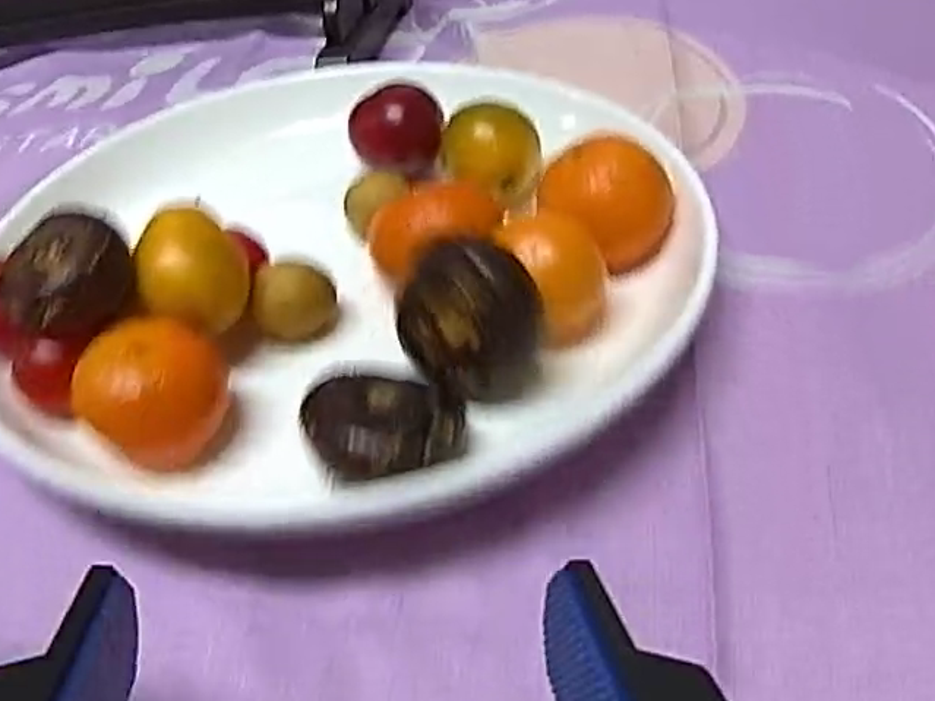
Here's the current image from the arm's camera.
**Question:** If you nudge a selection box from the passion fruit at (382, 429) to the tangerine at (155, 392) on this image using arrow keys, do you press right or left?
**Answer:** Left

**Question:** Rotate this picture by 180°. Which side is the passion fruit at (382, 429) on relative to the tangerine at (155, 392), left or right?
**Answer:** Left

